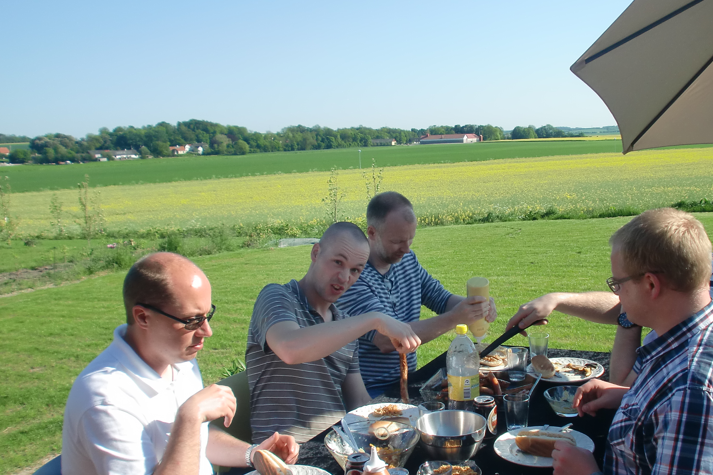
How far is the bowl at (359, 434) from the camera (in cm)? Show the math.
Edge pixels: (324, 441), (419, 438)
Actual span ≈ 24.5 cm
Span in pixels = sqrt((419 - 324)^2 + (441 - 438)^2) = 95 px
Focal length ≈ 720 px
Distance = focal length * actual span / span in pixels = 720 * 24.5 / 95 = 185.7 cm
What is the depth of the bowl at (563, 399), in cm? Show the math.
Edge pixels: (543, 393), (575, 393)
Actual span ≈ 9.7 cm
Span in pixels = 575 - 543 = 32 px
Distance = focal length * actual span / span in pixels = 720 * 9.7 / 32 = 218.2 cm
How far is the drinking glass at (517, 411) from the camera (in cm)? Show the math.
Edge pixels: (515, 393), (515, 429)
Actual span ≈ 10.4 cm
Span in pixels = 429 - 393 = 36 px
Distance = focal length * actual span / span in pixels = 720 * 10.4 / 36 = 208.0 cm
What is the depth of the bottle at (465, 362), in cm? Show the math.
Edge pixels: (463, 324), (462, 409)
Actual span ≈ 25.2 cm
Span in pixels = sqrt((463 - 462)^2 + (409 - 324)^2) = 85 px
Distance = focal length * actual span / span in pixels = 720 * 25.2 / 85 = 213.5 cm
